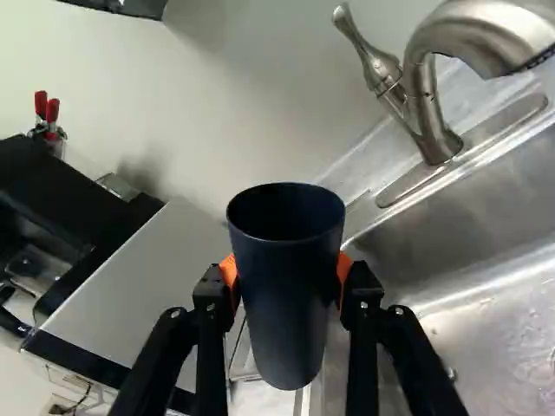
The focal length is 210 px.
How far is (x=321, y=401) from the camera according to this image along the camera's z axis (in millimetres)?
257

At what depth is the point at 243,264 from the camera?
4.21 inches

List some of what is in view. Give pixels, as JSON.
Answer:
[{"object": "dark blue cup", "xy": [290, 325]}]

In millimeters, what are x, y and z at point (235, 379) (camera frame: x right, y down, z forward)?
(-93, 305, 384)

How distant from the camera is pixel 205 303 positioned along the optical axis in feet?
0.396

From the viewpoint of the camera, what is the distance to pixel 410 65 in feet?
0.653

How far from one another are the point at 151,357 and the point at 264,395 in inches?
12.69

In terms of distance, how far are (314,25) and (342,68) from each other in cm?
8.3

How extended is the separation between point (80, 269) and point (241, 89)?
444 millimetres

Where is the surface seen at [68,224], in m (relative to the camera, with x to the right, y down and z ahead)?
(-0.400, 0.015, 0.376)

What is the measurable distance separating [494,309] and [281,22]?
600 mm

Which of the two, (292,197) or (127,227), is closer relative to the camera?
(292,197)

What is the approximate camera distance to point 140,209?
0.483 m

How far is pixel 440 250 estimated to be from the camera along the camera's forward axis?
0.369 m

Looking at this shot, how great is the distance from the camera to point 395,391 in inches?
12.04

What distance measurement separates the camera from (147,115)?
1.608 feet

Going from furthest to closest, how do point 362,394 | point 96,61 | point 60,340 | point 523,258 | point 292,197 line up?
point 96,61 → point 523,258 → point 60,340 → point 292,197 → point 362,394
